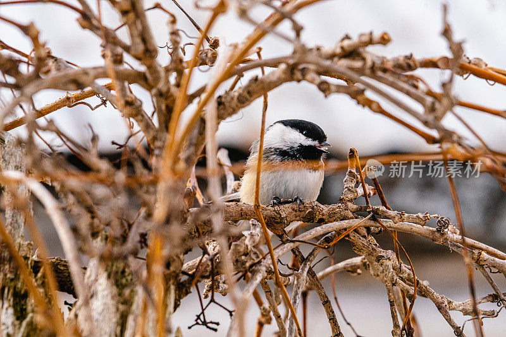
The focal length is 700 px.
From the image, the width of the bird is estimated at 0.06 m.
The bird appears at a camera distance of 0.38 m.
